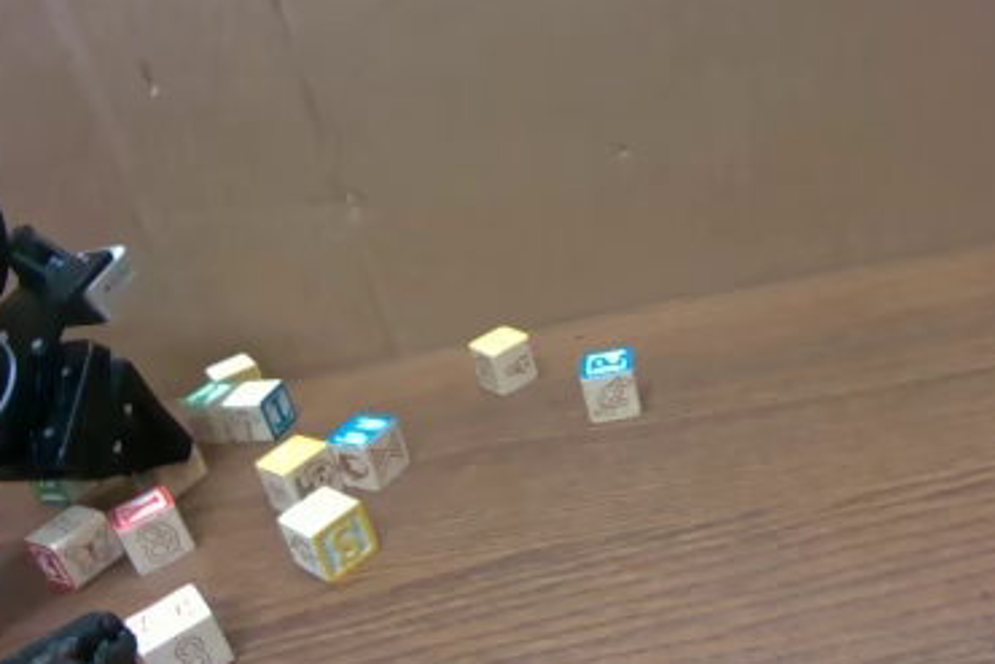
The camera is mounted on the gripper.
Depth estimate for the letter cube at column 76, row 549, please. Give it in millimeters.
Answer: 449
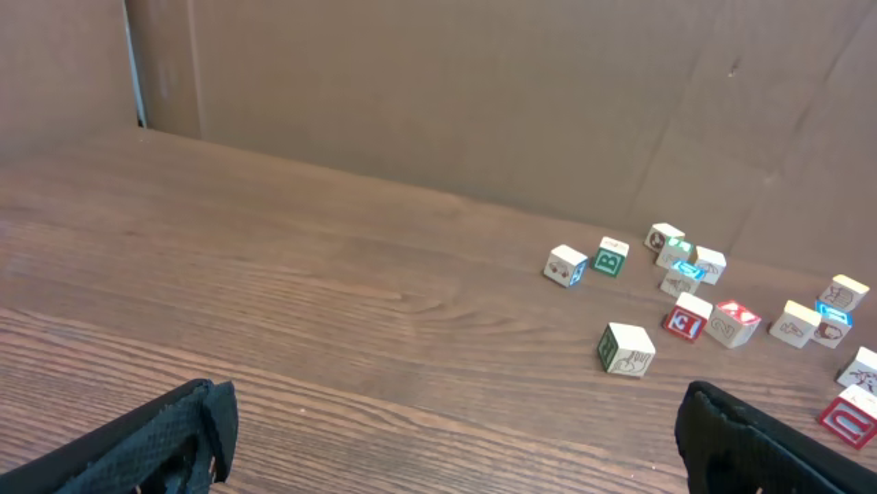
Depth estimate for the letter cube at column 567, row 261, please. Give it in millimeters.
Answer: 447
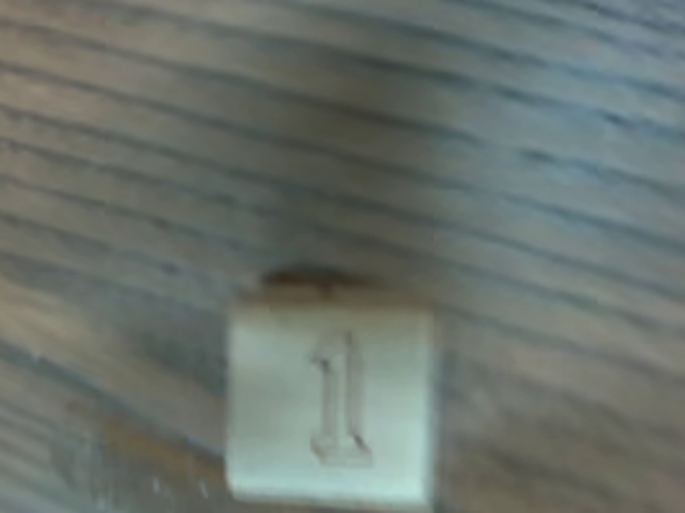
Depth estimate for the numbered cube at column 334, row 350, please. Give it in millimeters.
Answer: 121
